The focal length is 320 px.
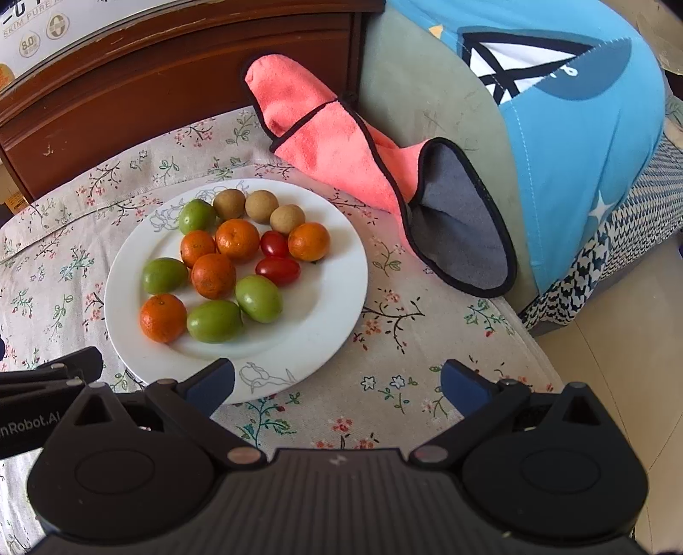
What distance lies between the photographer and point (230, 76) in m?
0.268

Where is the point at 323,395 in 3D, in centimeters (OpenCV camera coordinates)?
(-0.9, 6.6, 18.8)

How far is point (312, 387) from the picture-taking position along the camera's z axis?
0.628 ft

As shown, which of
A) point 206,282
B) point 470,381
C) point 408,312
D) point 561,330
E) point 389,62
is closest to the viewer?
point 470,381

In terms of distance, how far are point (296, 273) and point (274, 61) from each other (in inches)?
8.78

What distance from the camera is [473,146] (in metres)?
0.223

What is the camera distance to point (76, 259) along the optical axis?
0.762ft

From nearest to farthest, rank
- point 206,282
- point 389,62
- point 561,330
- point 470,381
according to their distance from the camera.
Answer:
1. point 470,381
2. point 206,282
3. point 389,62
4. point 561,330

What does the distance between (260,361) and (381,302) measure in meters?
0.094

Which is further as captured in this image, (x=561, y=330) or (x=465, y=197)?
(x=561, y=330)

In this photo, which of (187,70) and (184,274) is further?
(187,70)

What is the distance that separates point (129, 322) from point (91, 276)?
86mm

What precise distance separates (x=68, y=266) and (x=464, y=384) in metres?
0.337

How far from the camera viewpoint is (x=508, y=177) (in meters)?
0.198

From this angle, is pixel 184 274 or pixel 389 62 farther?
pixel 389 62

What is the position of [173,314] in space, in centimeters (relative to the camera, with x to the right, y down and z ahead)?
(-10.4, 1.7, 18.2)

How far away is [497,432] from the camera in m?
0.064

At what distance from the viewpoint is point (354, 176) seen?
0.890ft

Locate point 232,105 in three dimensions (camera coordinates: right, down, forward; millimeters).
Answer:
(-117, -204, 299)

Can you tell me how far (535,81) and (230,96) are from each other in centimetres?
29.6

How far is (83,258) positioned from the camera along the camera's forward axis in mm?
234

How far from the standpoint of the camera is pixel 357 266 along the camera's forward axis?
22.9 centimetres

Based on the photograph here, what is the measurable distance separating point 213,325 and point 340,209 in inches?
6.18
